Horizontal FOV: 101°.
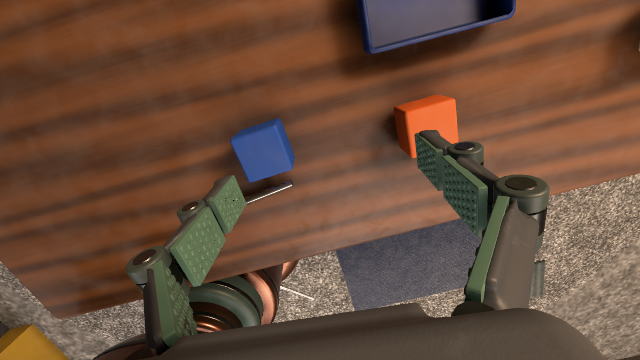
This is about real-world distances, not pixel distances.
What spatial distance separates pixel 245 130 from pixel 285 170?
74mm

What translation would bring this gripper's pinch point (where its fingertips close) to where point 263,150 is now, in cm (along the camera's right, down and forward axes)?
(-7.0, -3.3, 14.6)

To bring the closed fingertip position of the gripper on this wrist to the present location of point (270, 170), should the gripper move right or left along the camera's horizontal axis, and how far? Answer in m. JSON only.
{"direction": "left", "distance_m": 0.064}

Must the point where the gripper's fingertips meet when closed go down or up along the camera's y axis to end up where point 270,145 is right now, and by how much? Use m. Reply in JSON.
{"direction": "up", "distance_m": 0.039}

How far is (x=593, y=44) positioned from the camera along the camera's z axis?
0.330 m

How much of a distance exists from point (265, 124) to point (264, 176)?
0.212ft

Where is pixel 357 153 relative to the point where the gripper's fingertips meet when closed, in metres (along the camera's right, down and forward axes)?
(0.050, -0.035, 0.205)

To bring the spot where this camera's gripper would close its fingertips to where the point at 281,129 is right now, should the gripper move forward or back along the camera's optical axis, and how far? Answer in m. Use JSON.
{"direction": "forward", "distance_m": 0.160}

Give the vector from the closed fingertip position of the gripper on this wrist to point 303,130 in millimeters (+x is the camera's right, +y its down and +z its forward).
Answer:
(-25, -65, 189)

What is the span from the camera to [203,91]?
33.5 cm

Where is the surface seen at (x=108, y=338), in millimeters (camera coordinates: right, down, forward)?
(-1188, 890, 1486)

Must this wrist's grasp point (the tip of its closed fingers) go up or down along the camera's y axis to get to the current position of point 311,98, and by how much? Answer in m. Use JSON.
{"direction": "up", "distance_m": 0.103}

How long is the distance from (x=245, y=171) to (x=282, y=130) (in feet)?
0.227

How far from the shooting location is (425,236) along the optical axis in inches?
49.63

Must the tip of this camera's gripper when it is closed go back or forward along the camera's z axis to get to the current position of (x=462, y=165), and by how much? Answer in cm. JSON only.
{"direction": "back", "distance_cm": 5.5}

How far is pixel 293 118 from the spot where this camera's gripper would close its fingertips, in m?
0.202

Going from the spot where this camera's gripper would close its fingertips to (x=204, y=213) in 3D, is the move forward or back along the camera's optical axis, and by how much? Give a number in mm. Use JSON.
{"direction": "back", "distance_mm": 31}

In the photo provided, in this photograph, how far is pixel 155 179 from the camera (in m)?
0.380

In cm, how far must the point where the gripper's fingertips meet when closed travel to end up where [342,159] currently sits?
21.1

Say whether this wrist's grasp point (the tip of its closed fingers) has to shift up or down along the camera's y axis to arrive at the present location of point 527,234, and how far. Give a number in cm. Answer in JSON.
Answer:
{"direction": "down", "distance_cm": 1.9}
